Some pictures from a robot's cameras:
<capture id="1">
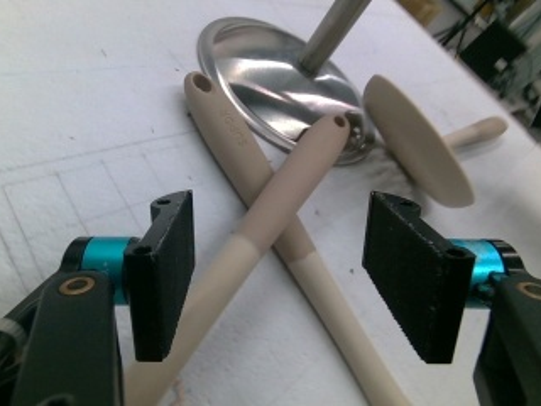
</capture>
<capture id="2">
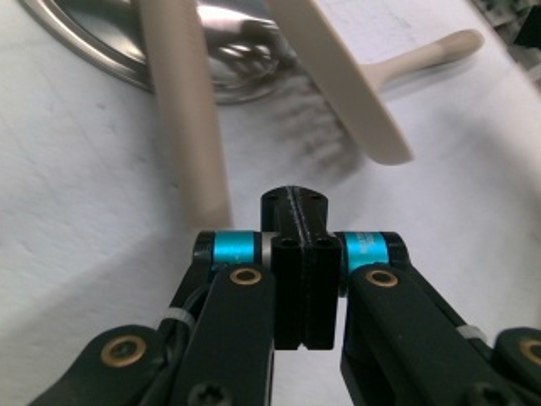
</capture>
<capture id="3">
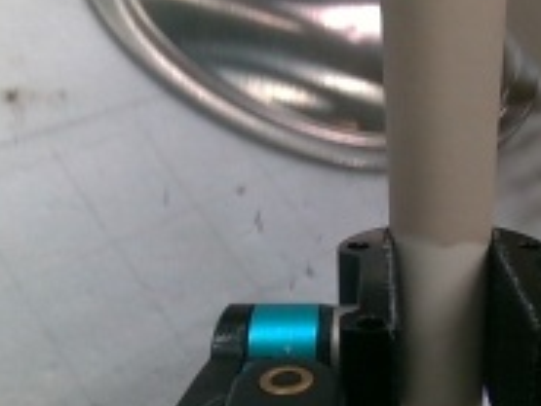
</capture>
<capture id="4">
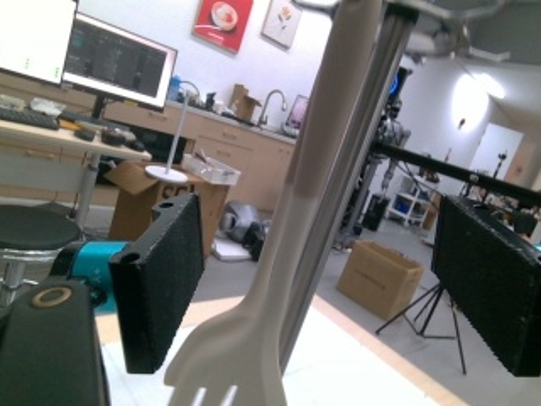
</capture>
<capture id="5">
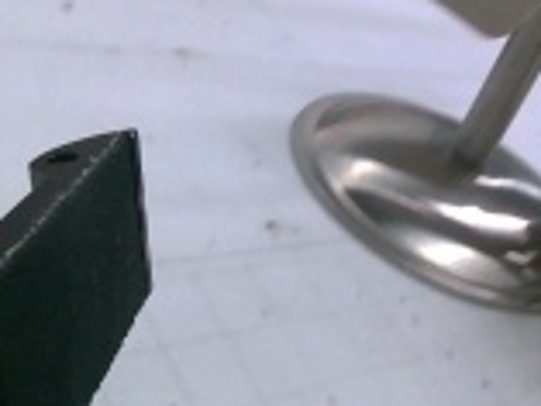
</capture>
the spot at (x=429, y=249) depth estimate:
28 cm
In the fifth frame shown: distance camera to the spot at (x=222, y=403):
20 cm
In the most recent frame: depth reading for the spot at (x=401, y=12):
52 cm
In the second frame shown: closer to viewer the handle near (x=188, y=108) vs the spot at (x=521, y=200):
the handle near (x=188, y=108)
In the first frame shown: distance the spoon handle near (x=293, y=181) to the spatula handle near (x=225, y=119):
5 cm
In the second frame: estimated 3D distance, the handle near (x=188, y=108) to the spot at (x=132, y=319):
7 cm
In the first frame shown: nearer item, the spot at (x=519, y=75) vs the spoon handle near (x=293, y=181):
the spoon handle near (x=293, y=181)
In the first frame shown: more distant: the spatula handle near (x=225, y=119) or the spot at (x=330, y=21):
the spot at (x=330, y=21)
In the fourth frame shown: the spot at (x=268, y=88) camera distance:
354 cm
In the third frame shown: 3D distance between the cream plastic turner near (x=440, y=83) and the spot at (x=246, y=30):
10 cm
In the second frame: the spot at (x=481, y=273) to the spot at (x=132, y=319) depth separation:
11 cm
